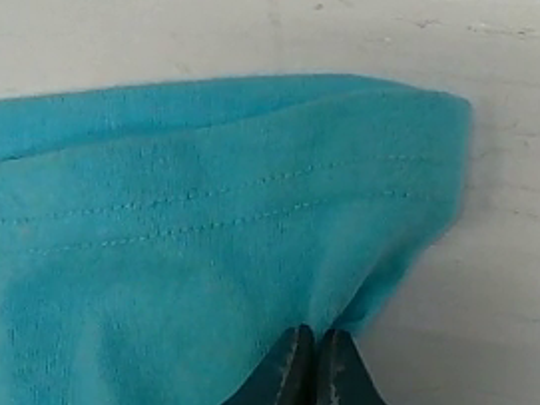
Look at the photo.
**Of point (513, 66) and point (74, 310), which is a longer way from the camera?**
Point (74, 310)

**Compute the norm of the vector from point (270, 140) to point (74, 310). Roughly is fine.**
53 mm

**Say the depth of point (409, 0). Roughly is fine.**
146 mm

**Would you say point (148, 120) sits under 300 mm away from the camera?**
Yep

